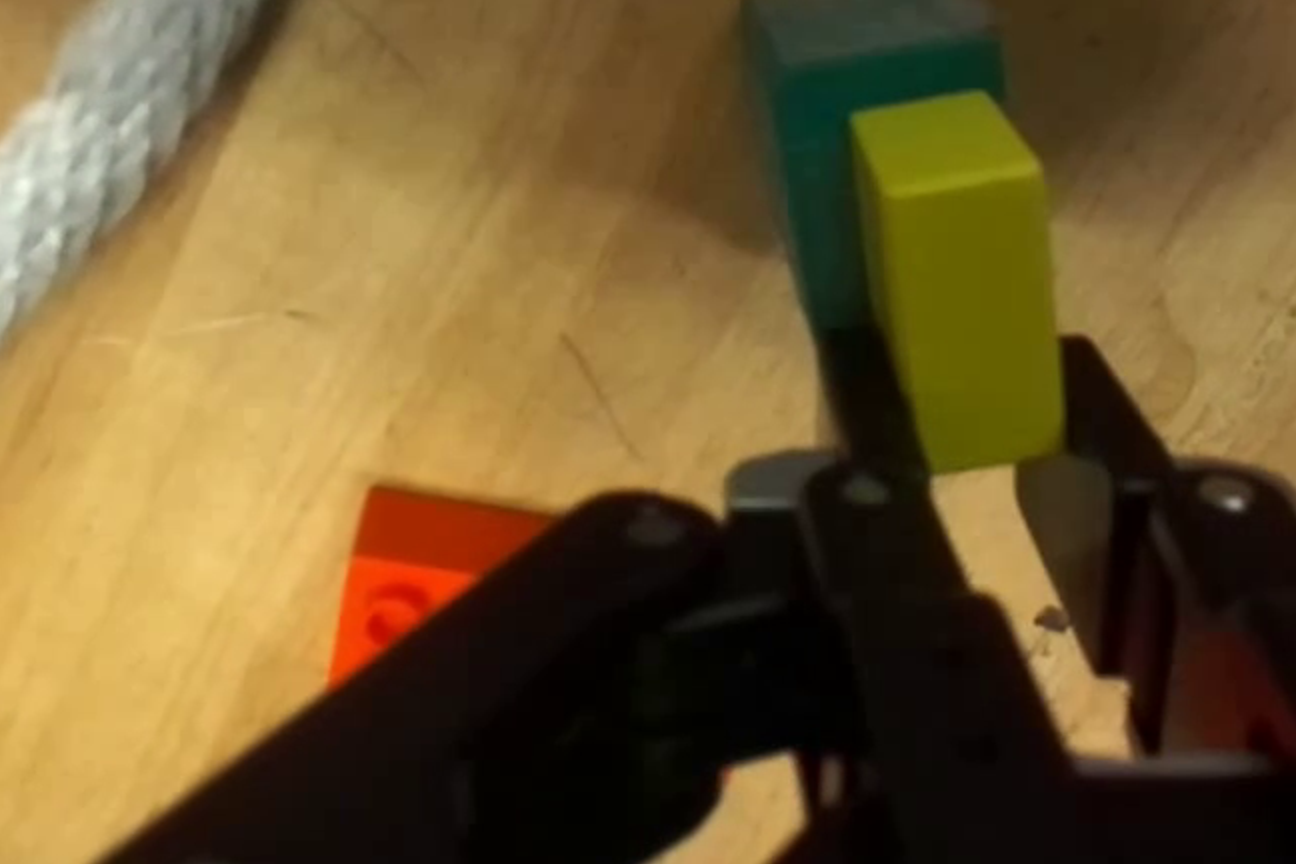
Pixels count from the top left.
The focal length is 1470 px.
the small yellow block near (955, 185) depth value (centimeters): 14.7
longest extent of the small yellow block near (955, 185) (centimeters): 4.0
the small yellow block near (955, 185) real width (centimeters): 1.8
